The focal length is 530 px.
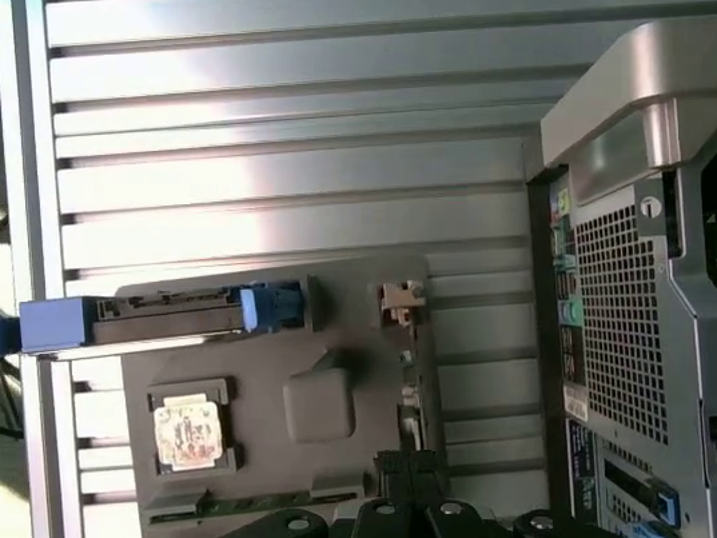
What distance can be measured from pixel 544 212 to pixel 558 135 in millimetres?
70

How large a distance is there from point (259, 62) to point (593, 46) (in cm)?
23.8

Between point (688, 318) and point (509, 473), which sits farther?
point (509, 473)

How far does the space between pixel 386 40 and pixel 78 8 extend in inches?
8.70

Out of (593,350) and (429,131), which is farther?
(429,131)

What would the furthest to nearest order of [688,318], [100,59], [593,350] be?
1. [100,59]
2. [593,350]
3. [688,318]

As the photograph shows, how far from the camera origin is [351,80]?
38.0 cm

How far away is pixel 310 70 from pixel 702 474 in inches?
13.20

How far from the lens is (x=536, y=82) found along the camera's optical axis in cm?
37.6

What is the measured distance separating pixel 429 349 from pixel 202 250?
0.174 meters

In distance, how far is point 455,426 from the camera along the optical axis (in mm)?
365

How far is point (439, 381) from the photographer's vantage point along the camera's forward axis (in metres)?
0.367

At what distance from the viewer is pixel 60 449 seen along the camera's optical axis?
0.372 metres

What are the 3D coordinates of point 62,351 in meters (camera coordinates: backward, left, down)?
(-0.220, 0.123, 0.034)

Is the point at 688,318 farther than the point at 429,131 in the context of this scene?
No

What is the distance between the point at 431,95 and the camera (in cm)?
37.8

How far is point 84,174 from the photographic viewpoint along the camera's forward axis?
1.255 feet

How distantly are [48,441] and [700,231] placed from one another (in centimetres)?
42.0

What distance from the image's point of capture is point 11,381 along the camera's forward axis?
1.205m

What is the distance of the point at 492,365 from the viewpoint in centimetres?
36.6

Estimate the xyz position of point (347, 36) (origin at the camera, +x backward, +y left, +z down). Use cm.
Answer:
(-38.2, 0.7, -16.5)

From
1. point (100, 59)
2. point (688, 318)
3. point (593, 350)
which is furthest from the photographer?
point (100, 59)

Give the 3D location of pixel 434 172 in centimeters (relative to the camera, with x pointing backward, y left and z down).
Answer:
(-37.5, -5.4, -6.8)
